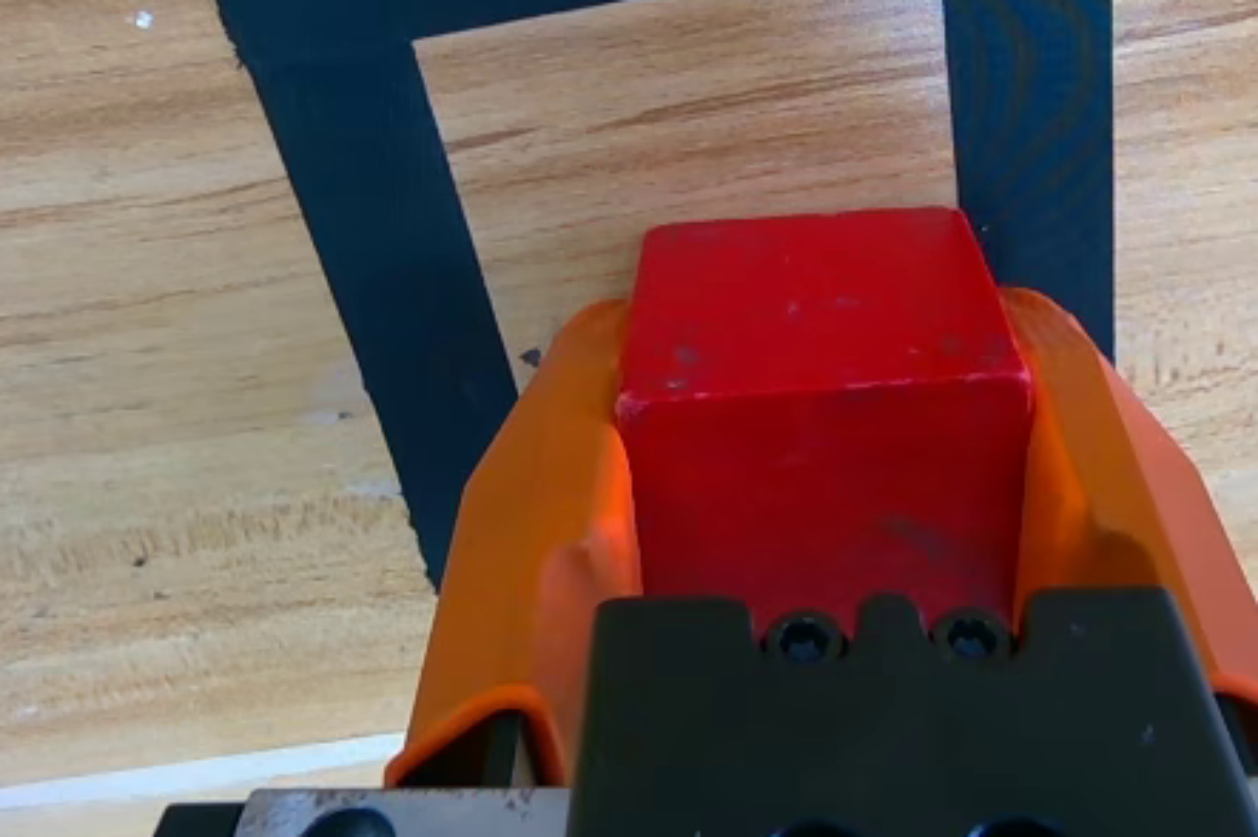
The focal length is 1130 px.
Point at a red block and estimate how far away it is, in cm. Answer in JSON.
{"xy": [823, 385], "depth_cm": 10.9}
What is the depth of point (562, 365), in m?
0.122
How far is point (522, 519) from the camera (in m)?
0.101
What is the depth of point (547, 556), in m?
0.096
